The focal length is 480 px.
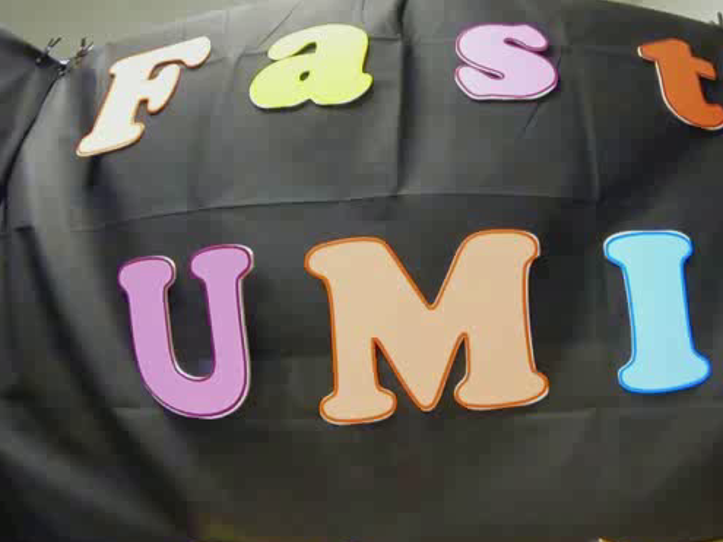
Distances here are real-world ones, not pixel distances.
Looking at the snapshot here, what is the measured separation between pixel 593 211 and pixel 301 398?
628 mm

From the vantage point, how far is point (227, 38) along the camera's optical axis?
1018mm

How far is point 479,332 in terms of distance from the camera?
0.729 m

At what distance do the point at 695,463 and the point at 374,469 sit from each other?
56.7 cm

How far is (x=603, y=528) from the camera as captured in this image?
605 millimetres

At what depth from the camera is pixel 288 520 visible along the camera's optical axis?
2.425 feet

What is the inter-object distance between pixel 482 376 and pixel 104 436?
0.711 meters

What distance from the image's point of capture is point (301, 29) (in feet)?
3.360

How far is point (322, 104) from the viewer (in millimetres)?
922

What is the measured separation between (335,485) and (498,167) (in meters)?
0.697

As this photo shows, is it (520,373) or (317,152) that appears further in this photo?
(317,152)

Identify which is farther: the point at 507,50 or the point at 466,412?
the point at 507,50

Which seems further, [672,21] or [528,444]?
[672,21]

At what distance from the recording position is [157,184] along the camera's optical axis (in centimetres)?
89.5

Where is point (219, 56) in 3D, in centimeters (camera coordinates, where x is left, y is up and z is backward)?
(36.7, 59.2, -99.6)

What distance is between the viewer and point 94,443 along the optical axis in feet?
2.417

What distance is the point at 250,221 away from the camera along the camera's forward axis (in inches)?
33.54

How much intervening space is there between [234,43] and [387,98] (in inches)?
18.27

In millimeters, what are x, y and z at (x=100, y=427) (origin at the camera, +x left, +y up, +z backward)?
(513, -294, -749)

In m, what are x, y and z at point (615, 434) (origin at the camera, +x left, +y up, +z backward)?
(-0.409, -0.296, -0.641)

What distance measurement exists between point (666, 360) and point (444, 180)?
0.521m
